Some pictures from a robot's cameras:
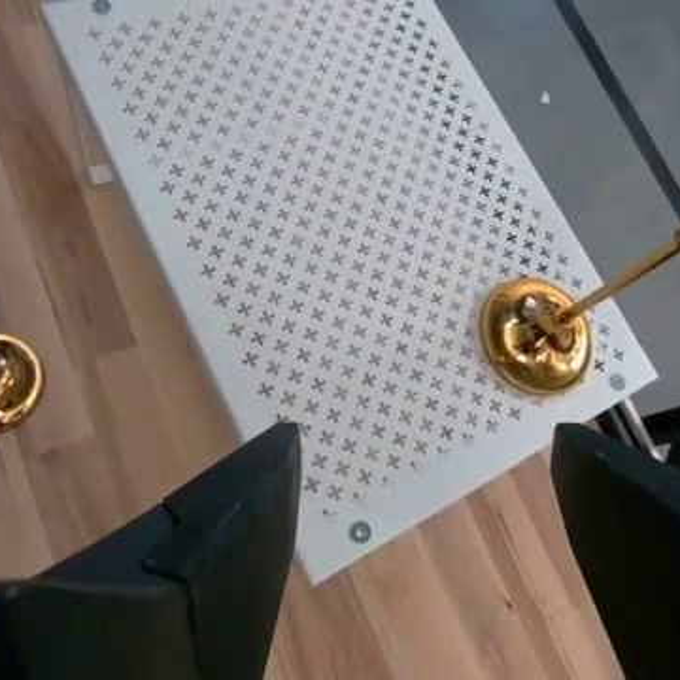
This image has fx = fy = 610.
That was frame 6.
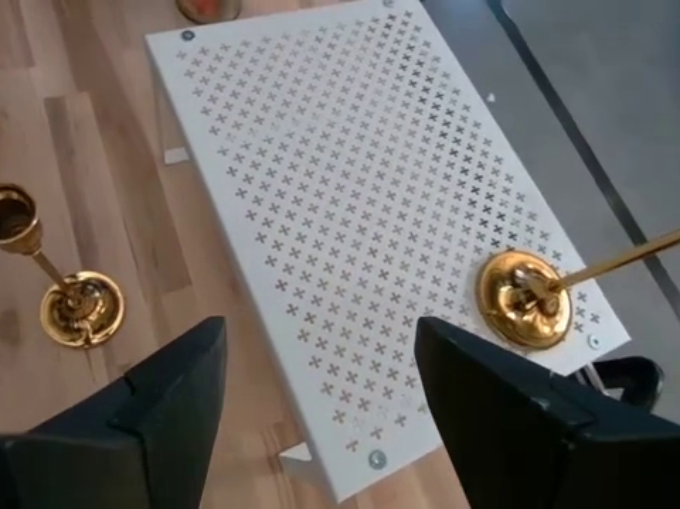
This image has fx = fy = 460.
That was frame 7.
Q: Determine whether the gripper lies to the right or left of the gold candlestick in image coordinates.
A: Right.
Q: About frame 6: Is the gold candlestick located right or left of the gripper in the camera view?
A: Right.
